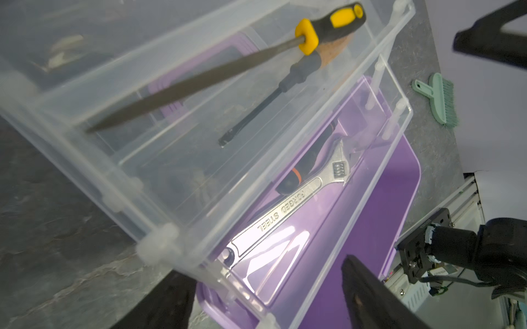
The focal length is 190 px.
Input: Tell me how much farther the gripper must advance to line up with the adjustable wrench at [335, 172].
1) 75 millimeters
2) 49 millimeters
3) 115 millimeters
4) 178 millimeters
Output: 4
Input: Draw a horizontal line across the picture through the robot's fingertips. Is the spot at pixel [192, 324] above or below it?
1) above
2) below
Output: 2
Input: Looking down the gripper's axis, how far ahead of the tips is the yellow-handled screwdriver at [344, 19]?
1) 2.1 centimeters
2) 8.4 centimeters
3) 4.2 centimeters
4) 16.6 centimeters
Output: 2
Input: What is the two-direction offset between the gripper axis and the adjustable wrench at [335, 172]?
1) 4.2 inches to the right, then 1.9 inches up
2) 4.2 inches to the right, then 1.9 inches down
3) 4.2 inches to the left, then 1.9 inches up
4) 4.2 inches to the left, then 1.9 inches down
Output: 2
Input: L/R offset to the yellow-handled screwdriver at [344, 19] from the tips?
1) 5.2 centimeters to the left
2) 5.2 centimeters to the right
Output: 2
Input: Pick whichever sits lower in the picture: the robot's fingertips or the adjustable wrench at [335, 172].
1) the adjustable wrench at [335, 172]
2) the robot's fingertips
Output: 2
